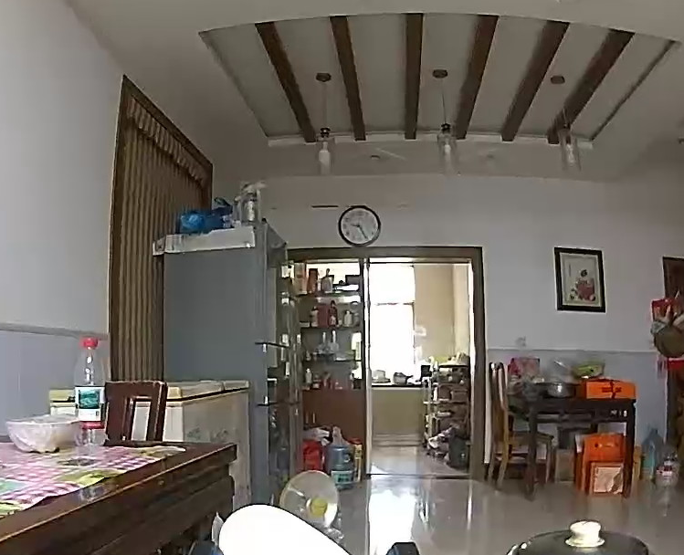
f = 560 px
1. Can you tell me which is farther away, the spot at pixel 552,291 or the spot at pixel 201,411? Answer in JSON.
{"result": "spot at pixel 552,291"}
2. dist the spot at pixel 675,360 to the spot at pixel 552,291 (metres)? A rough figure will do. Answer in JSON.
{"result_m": 1.4}
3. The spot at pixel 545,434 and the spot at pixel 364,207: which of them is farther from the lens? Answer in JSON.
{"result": "spot at pixel 364,207"}
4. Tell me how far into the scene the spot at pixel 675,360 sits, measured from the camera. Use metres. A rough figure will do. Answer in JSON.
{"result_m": 4.7}
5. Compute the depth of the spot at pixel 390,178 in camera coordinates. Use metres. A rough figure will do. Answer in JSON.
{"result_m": 5.2}
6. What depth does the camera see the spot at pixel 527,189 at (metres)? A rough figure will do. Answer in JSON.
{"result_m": 5.0}
